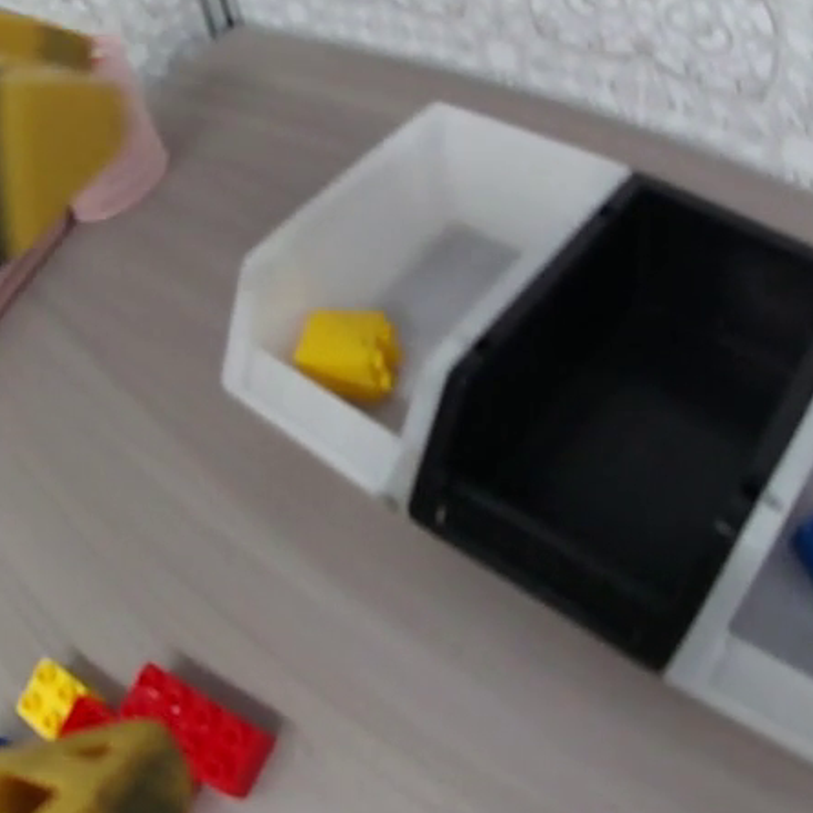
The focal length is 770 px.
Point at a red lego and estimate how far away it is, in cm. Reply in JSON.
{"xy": [221, 748], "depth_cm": 26.2}
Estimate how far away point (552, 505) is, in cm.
33.4
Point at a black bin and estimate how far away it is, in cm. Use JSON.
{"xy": [612, 432], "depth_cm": 35.3}
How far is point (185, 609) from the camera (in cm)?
31.6
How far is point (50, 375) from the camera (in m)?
0.405
